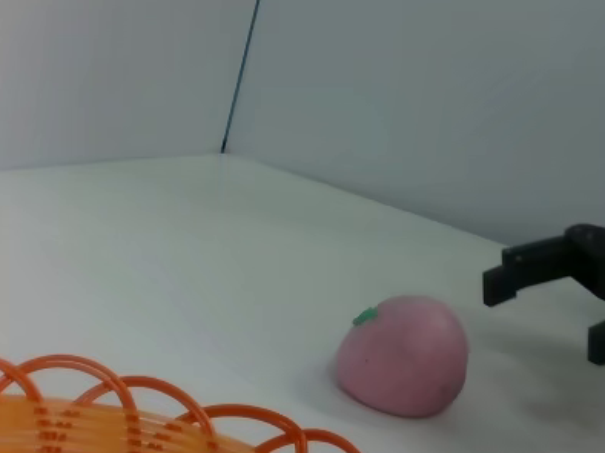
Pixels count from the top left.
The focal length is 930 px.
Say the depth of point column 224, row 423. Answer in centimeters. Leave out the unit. 37.3
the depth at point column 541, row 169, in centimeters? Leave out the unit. 82.7
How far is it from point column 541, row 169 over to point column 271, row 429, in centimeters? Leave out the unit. 51.6
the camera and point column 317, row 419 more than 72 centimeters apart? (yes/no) no
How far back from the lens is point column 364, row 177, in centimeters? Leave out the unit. 88.0
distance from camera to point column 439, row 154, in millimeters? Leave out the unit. 853
